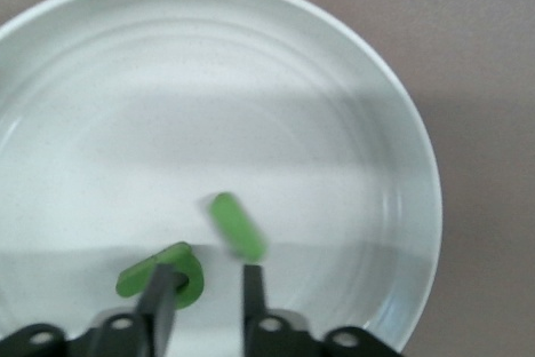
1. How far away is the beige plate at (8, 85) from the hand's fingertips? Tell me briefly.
Straight-line range from the fingertips to the beige plate at (8, 85): 105 mm.
